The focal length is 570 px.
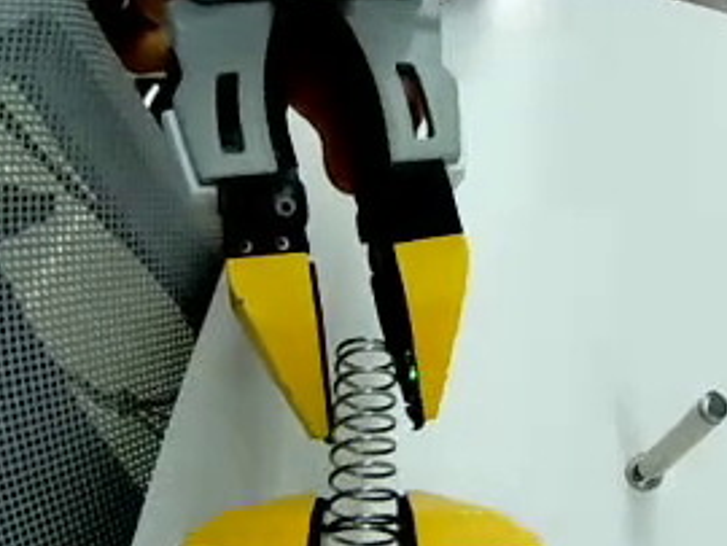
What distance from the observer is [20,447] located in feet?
0.587

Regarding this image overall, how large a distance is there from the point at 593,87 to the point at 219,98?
36.0 cm

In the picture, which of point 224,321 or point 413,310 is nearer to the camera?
point 413,310

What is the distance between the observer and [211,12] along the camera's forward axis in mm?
150

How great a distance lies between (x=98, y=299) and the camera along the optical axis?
8.79 inches

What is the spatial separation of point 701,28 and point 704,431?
589 mm

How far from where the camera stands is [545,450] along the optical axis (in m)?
0.211

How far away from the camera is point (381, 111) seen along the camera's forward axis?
0.500 feet

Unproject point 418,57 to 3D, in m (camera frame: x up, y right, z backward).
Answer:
(0.064, 0.016, -0.159)

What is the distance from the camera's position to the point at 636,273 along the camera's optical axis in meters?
0.278

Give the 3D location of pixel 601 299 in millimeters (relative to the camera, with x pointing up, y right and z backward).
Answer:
(-15, 118, -264)

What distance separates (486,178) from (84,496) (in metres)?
0.267

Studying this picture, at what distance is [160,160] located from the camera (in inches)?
9.75

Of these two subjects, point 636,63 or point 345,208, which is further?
point 636,63

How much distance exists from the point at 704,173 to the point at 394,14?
292 millimetres

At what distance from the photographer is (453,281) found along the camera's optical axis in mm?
146

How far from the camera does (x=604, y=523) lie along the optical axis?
0.190m

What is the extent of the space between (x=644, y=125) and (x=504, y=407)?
0.891 feet

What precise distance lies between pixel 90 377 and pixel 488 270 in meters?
0.190

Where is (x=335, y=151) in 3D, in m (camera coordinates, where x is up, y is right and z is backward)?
(0.041, -0.010, -0.190)

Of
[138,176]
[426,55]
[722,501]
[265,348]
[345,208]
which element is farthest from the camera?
[345,208]

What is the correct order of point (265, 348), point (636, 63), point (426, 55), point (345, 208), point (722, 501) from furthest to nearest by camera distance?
point (636, 63), point (345, 208), point (722, 501), point (426, 55), point (265, 348)

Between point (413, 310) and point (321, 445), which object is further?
point (321, 445)
